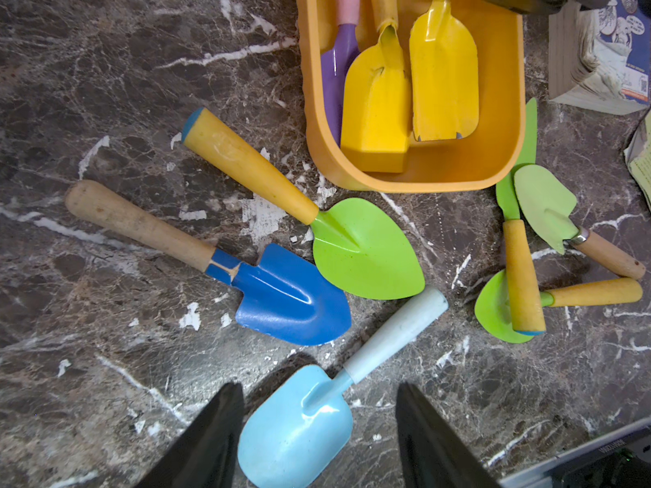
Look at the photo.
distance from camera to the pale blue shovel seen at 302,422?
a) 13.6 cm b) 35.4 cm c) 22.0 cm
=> c) 22.0 cm
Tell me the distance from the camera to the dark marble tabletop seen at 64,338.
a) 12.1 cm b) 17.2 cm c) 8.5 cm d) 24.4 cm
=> b) 17.2 cm
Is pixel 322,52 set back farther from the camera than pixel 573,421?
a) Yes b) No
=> b) No
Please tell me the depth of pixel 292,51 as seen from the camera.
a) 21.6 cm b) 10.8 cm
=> a) 21.6 cm
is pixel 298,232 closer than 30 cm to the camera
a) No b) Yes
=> b) Yes
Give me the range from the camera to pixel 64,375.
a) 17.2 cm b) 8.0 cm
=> a) 17.2 cm
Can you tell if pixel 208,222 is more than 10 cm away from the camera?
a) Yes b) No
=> a) Yes
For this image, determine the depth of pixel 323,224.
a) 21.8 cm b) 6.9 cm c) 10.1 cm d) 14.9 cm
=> a) 21.8 cm
